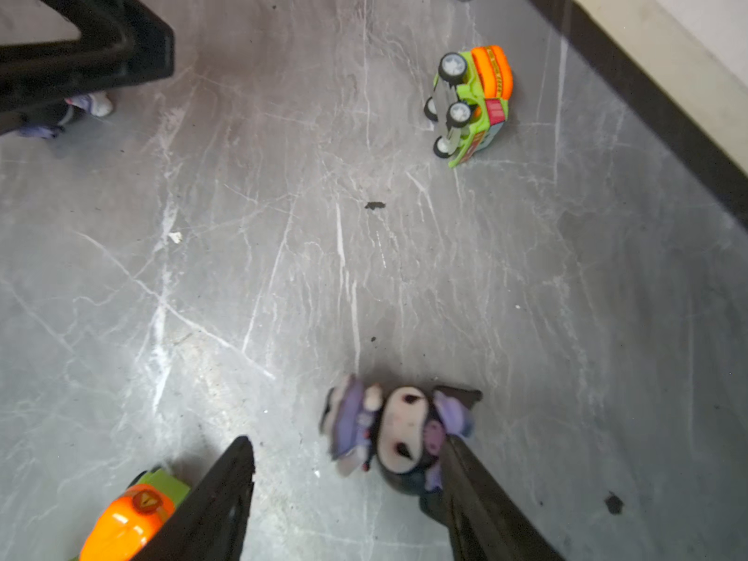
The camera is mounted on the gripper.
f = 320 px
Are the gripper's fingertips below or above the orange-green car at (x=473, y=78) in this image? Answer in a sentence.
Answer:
The gripper's fingertips appear below the orange-green car at (x=473, y=78) in the image.
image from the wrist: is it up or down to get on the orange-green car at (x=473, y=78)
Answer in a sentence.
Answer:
To face the orange-green car at (x=473, y=78) head-on, the arm should shift in its camera frame up.
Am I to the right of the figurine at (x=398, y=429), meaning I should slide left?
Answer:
no
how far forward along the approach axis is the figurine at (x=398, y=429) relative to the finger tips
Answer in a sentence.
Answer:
To be level with the figurine at (x=398, y=429), the gripper must still advance 19 millimetres.
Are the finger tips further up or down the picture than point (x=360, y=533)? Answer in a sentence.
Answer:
In the picture, the finger tips appear further up.
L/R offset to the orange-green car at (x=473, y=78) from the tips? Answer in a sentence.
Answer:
In the left-right direction, the orange-green car at (x=473, y=78) is displaced from the claw by 64 millimetres to the right.
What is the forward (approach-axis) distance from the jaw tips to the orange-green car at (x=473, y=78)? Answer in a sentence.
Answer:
The forward offset of the orange-green car at (x=473, y=78) from the gripper's fingertips along the gripper's axis is 112 millimetres.
